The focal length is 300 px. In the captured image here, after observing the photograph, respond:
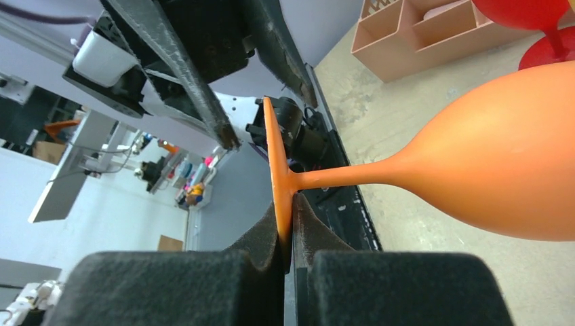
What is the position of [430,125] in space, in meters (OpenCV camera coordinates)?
(0.060, -0.018, 0.127)

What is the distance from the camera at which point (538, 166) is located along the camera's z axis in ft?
0.333

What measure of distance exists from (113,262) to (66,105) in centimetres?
410.5

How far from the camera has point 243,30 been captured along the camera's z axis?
18.2 cm

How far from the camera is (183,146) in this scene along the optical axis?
3.566 ft

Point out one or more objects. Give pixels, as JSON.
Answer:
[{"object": "orange wine glass", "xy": [502, 170]}]

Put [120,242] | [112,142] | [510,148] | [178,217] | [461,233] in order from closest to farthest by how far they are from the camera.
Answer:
1. [510,148]
2. [461,233]
3. [112,142]
4. [120,242]
5. [178,217]

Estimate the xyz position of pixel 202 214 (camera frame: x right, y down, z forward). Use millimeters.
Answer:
(-270, 138, 875)

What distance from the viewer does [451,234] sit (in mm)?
325

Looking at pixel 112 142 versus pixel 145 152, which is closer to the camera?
pixel 112 142

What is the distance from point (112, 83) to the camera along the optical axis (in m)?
0.440

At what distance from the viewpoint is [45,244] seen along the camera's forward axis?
2103 mm

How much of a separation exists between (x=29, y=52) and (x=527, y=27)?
36.01 inches

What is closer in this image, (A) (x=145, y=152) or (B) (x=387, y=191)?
(B) (x=387, y=191)

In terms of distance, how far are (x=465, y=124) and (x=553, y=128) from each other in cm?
2.6

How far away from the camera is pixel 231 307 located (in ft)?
0.104

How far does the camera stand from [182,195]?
122.5cm

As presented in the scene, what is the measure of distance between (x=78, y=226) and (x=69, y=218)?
0.094 m
